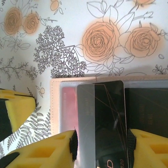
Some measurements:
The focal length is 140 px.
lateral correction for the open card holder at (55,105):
2 inches left
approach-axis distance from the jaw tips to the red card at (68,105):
2 inches
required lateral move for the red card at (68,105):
left
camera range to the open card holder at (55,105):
6 inches
